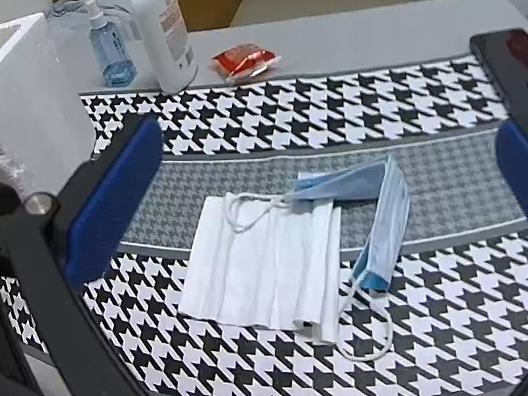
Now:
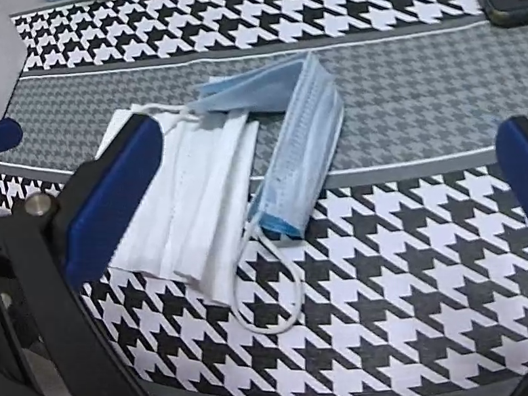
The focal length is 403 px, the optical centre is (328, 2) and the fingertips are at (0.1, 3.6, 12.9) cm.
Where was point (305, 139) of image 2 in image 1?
[390, 219]
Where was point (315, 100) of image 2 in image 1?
[394, 190]
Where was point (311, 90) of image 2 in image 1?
[392, 183]
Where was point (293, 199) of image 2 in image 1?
[386, 262]
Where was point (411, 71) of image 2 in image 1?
[456, 165]
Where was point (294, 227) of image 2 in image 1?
[387, 282]
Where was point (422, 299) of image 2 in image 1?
[478, 326]
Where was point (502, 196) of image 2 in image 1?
out of view
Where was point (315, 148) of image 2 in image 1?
[395, 225]
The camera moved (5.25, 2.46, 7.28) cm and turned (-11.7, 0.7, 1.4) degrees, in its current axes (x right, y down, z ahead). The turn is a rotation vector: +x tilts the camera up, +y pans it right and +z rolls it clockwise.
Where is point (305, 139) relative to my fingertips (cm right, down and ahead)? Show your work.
In image 1: (390, 219)
Lens distortion: too large to triangulate
Depth ≈ 19.0 cm
Right of the camera ≈ -1.1 cm
Down from the camera ≈ 6.7 cm
From the fingertips = (right, down, depth) - fingertips = (-1.1, 6.7, 19.0) - (0.1, 3.6, 12.9) = (-1.2, 3.1, 6.1) cm
Between the fingers? no
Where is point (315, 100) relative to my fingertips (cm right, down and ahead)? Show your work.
In image 1: (394, 190)
Lens distortion: too large to triangulate
Depth ≈ 20.5 cm
Right of the camera = (x - centre x) * depth / focal length = (315 - 328) * 20.5 / 403 = -0.7 cm
Down from the camera = (y - centre y) * depth / focal length = (100 - 2) * 20.5 / 403 = 5.0 cm
From the fingertips = (right, down, depth) - fingertips = (-0.7, 5.0, 20.5) - (0.1, 3.6, 12.9) = (-0.8, 1.4, 7.6) cm
Between the fingers? no
